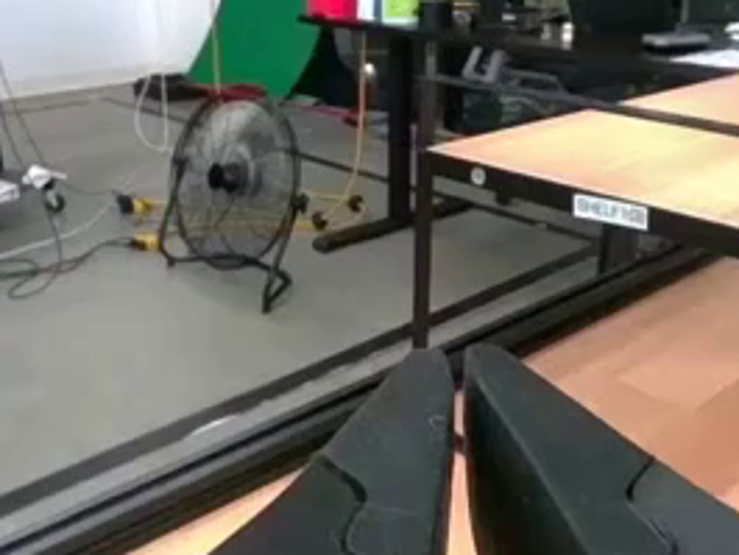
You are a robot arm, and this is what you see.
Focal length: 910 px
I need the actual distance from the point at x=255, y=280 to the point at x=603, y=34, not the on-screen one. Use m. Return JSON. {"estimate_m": 1.36}
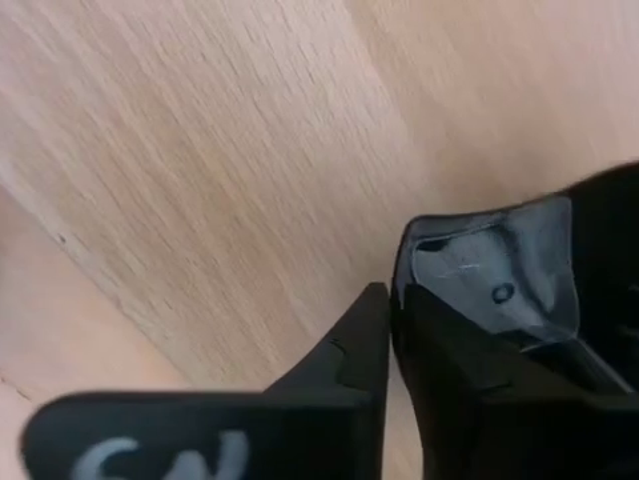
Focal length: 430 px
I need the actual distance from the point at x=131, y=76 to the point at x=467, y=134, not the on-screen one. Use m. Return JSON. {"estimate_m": 0.09}
